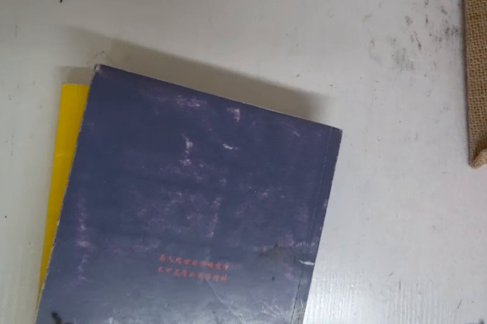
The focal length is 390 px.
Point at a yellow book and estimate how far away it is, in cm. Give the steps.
Location: (70, 155)
Endpoints: (37, 296), (76, 85)
Apparent size = √((76 − 37)² + (296 − 85)²) = 215 px
True size ≈ 11.5 cm
Depth = focal length × true size / apparent size = 390 × 11.5 / 215 = 20.9 cm
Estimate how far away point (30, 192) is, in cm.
21.6
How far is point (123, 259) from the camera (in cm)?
20.2
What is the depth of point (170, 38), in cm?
23.5
